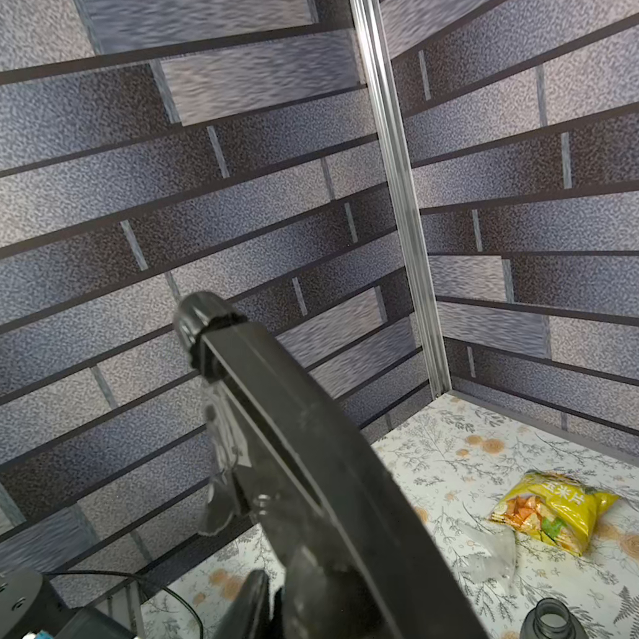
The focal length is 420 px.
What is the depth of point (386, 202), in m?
0.847
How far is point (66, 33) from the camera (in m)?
0.538
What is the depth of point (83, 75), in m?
0.556
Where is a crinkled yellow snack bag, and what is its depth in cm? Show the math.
Pixel: (551, 507)
Endpoints: (540, 540), (566, 475)
Span in pixels = sqrt((566 - 540)^2 + (540 - 475)^2) = 70 px
Actual span ≈ 9.7 cm
Distance = focal length * actual span / span in pixels = 420 * 9.7 / 70 = 58.2 cm
